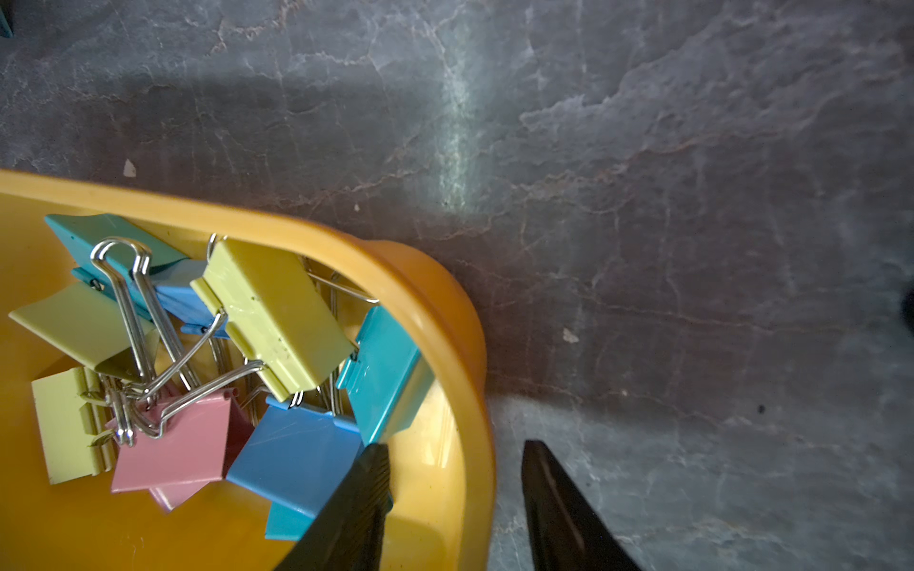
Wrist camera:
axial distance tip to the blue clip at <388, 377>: 0.022m
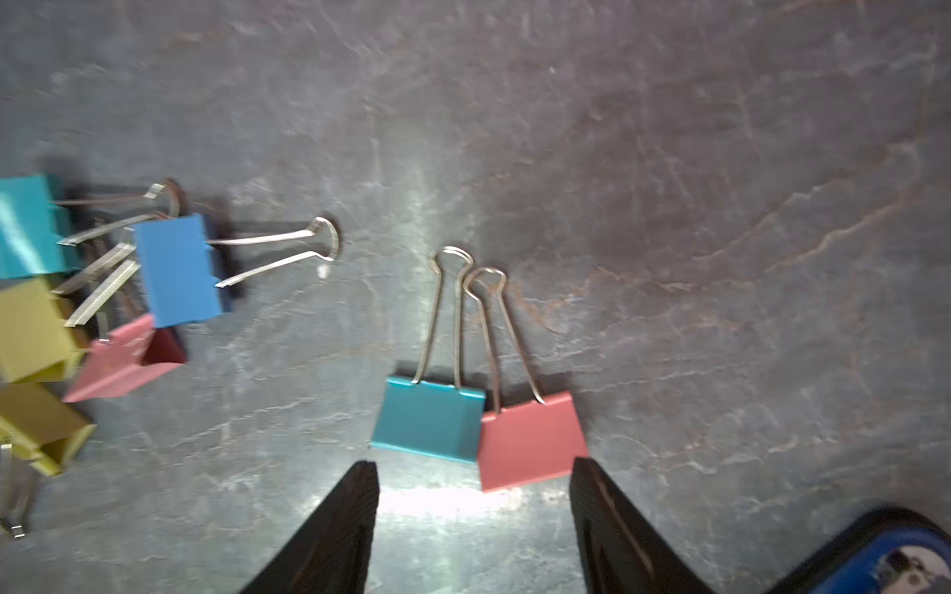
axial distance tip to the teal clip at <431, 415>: 0.063m
